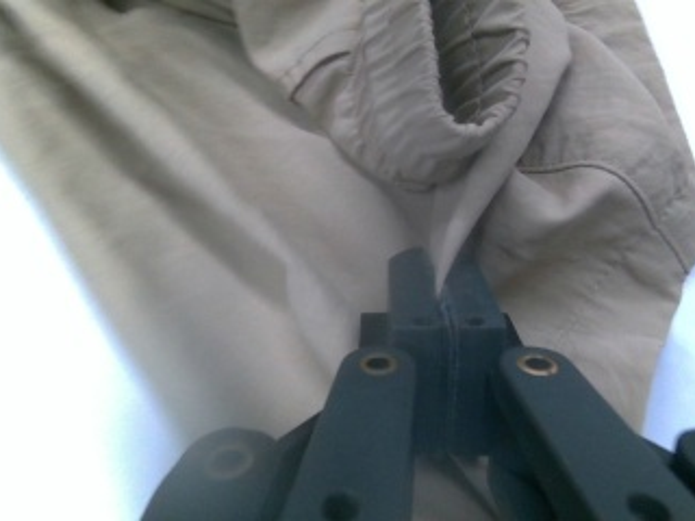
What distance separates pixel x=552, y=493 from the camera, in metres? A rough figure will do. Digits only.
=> 0.05
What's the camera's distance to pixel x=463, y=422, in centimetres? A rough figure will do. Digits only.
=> 8
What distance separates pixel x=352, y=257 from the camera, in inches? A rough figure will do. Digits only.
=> 5
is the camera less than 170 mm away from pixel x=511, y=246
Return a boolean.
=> true
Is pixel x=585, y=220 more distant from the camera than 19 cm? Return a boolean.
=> false
